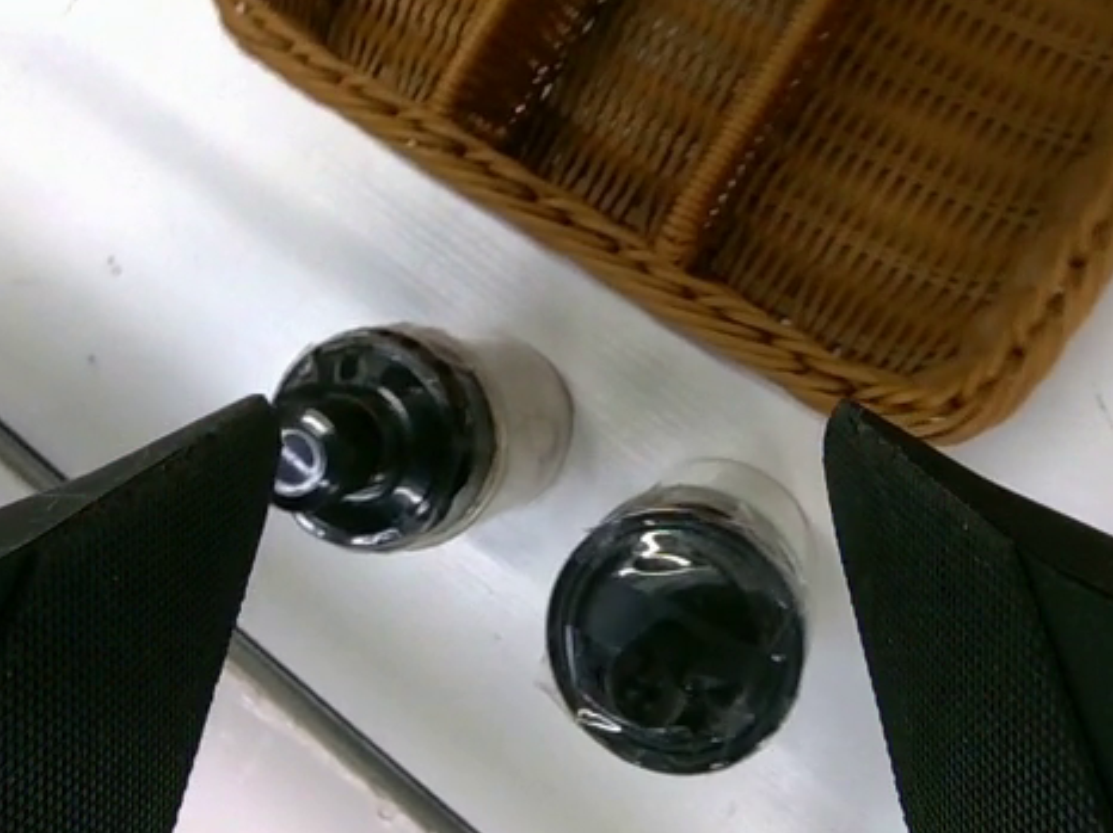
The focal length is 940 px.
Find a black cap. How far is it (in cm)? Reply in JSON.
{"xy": [677, 643], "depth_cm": 21.1}
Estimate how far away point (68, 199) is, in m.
0.395
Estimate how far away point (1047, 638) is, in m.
0.076
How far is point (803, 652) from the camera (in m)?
0.214
